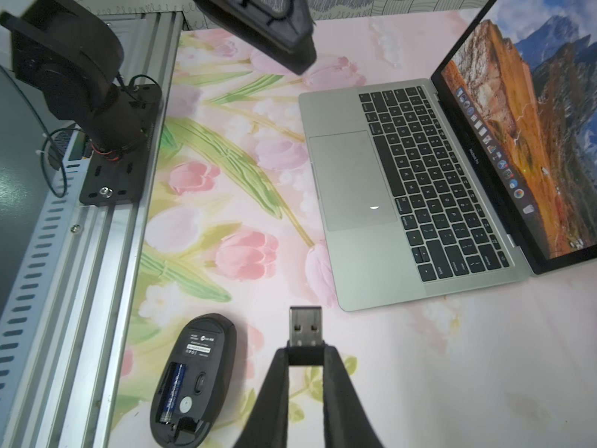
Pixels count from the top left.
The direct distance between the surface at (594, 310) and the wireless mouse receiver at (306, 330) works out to 356mm.
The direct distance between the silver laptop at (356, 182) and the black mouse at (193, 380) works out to 262mm.
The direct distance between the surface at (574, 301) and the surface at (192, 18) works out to 744mm.
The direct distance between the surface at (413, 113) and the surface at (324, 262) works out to 250mm.
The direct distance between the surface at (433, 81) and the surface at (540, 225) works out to 249mm.
